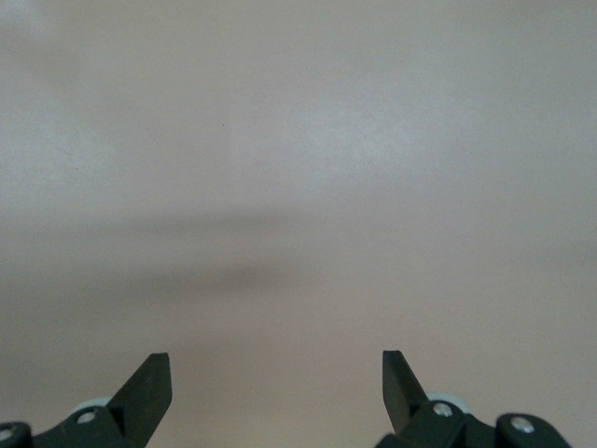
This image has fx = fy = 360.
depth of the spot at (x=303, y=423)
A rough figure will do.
65 centimeters.
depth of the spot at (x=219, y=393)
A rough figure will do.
64 centimeters.
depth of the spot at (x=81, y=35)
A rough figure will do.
55 centimeters.
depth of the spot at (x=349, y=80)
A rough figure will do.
56 centimeters.
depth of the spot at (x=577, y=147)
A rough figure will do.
57 centimeters.
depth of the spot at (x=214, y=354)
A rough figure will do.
63 centimeters.
